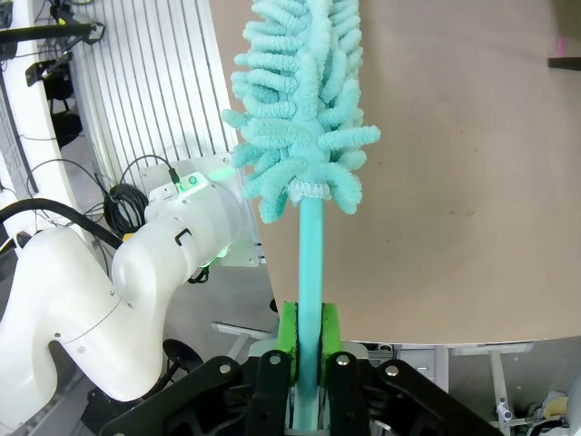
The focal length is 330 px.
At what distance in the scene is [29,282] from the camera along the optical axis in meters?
0.27

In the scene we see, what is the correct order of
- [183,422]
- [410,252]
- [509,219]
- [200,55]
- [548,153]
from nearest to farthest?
[183,422], [548,153], [509,219], [410,252], [200,55]

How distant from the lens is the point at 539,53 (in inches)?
9.12

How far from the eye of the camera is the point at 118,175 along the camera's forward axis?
0.74 m

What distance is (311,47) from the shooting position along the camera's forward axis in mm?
131

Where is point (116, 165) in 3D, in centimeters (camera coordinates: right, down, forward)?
(-40.0, -14.8, 71.6)

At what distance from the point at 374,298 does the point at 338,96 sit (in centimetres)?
37.6

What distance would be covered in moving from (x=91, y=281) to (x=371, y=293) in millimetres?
368

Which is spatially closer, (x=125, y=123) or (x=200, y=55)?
(x=200, y=55)

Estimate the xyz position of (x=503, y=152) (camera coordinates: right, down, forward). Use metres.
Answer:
(0.238, -0.082, 0.300)

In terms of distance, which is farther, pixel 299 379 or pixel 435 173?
pixel 435 173

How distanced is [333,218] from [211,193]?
0.874 ft

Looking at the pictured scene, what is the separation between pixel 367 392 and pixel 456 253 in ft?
1.11

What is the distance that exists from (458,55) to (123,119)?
0.66m

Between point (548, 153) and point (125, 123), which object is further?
point (125, 123)

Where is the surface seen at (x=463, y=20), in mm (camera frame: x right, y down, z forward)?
(182, -210, 255)

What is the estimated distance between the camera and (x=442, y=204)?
359mm

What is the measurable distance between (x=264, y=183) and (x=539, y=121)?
12.75 inches

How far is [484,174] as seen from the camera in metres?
0.32

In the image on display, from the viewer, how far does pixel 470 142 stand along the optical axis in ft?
1.03

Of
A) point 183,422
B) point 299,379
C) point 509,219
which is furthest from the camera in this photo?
point 509,219

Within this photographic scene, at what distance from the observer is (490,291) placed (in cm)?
37.7

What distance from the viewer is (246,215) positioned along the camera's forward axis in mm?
598
